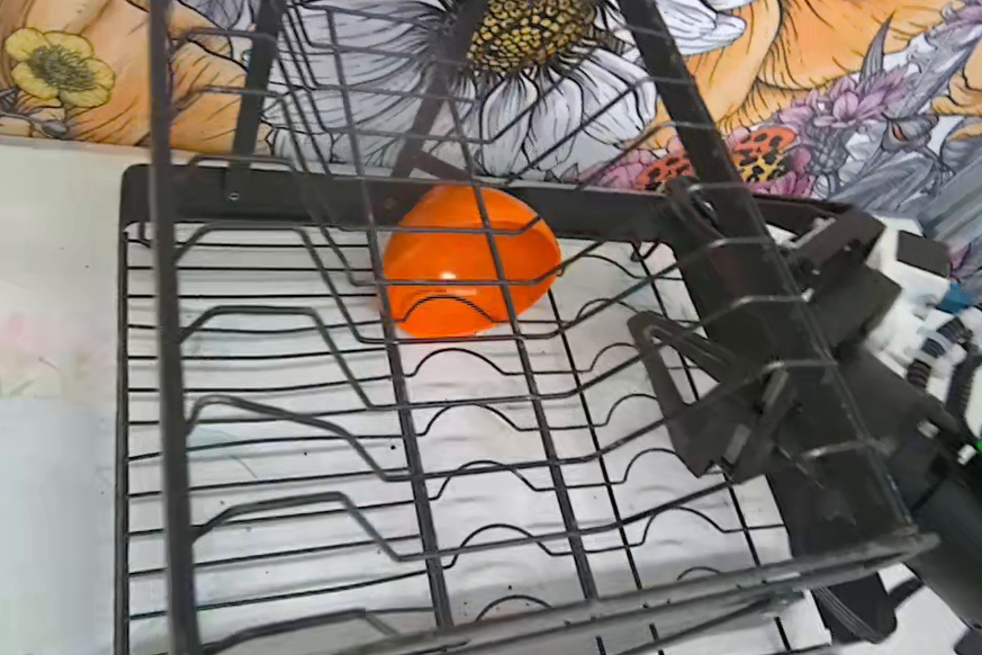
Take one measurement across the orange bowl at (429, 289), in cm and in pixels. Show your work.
Physical size: about 10.3 cm
Opposite edges: (385, 272), (558, 244)
Size in the image = sqrt((558 - 385)^2 + (272 - 244)^2) = 175 px
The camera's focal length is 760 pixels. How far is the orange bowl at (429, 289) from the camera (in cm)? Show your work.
Distance from the camera = focal length * physical size / size in the image = 760 * 10.3 / 175 = 44.7 cm
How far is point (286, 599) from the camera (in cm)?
39.2
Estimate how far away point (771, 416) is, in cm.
33.4
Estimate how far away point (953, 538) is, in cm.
28.6
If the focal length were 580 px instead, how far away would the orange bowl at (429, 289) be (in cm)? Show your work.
Distance from the camera = focal length * physical size / size in the image = 580 * 10.3 / 175 = 34.1 cm
